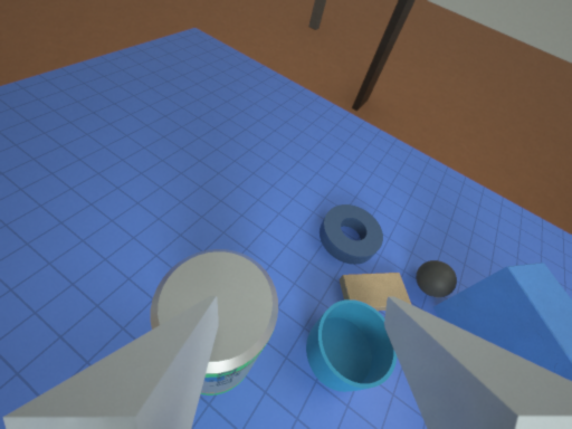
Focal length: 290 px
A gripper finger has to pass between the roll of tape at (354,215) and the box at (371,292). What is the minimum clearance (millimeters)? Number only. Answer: 17
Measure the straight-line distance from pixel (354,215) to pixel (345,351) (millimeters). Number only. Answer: 152
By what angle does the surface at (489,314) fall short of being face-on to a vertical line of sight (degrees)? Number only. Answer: 90
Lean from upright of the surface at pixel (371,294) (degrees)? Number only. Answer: 90
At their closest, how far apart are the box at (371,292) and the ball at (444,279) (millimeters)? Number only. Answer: 17
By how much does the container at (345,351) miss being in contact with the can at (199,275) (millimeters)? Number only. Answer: 46
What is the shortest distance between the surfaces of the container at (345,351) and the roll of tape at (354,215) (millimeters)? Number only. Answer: 61
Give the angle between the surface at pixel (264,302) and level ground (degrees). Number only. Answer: 0
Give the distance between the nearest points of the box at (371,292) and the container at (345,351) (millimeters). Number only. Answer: 5
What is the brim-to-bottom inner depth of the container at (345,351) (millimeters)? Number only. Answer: 39
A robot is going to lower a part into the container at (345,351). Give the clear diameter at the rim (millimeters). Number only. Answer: 61
